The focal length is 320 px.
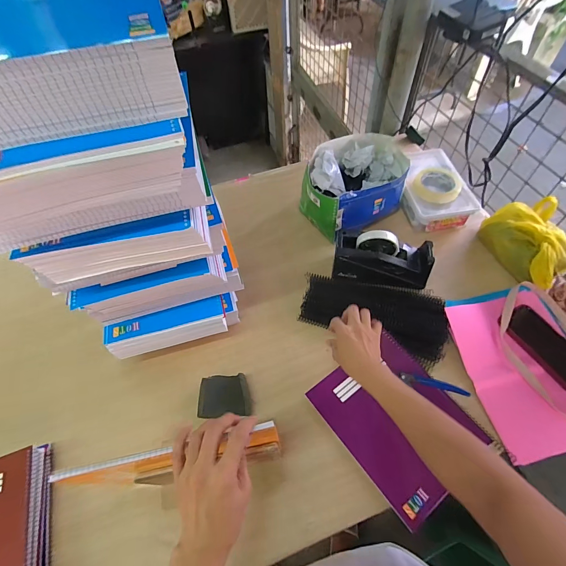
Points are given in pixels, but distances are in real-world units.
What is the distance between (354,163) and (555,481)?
3.470 feet

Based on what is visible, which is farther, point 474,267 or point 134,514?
point 474,267

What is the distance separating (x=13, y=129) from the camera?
0.256 meters

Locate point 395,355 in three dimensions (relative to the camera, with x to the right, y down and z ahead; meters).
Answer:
(0.213, 0.138, 0.606)

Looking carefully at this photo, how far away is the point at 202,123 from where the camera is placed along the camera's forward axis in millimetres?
2465

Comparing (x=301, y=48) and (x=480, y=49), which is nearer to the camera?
(x=480, y=49)

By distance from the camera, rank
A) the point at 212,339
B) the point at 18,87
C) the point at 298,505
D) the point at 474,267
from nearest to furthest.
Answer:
the point at 18,87 → the point at 298,505 → the point at 212,339 → the point at 474,267

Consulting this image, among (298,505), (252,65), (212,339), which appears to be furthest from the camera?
(252,65)

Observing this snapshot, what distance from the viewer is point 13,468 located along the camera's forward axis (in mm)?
521

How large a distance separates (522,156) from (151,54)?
822 mm

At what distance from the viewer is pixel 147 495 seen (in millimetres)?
526

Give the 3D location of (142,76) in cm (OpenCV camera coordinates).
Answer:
(-11.1, -16.3, 25.4)

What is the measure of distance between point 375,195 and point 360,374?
408 millimetres

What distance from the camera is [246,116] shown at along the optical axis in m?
2.525

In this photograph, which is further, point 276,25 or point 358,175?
point 276,25

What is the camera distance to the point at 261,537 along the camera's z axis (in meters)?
0.500

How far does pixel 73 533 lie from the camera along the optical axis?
19.32 inches

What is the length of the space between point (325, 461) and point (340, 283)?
34.7cm

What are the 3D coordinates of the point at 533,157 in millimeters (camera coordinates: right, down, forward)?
(558, -279, 713)

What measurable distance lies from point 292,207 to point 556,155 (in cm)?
58.0

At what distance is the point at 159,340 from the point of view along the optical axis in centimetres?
58.3

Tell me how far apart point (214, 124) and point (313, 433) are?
2.522 meters

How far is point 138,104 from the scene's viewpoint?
0.877 ft
